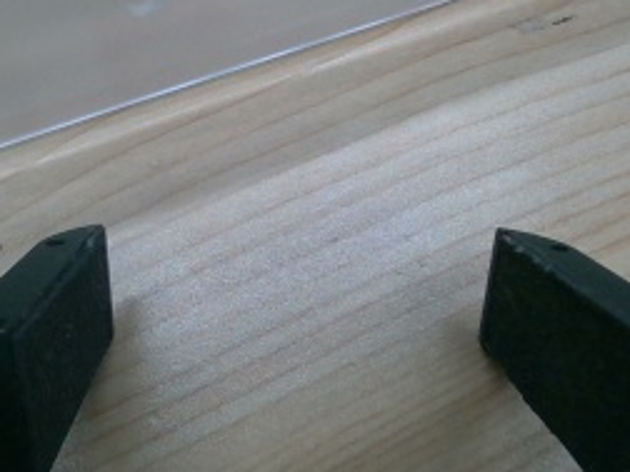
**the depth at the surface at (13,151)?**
4.6 inches

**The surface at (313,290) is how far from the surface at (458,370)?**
1.2 inches

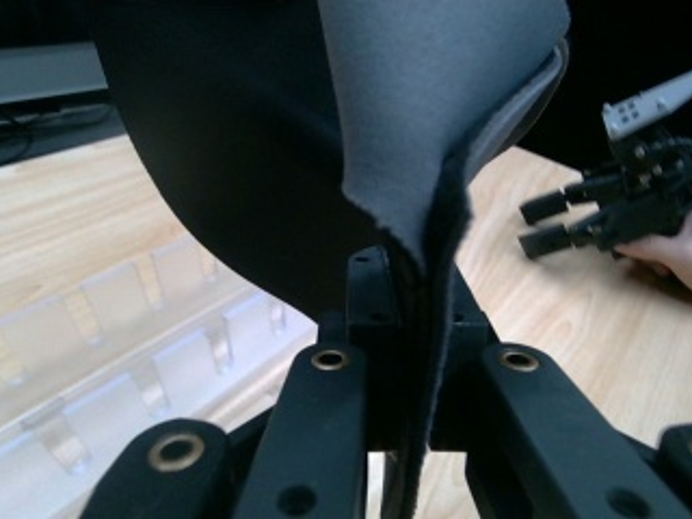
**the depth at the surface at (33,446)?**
7.0 inches

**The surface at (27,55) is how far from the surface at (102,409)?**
75.3 inches

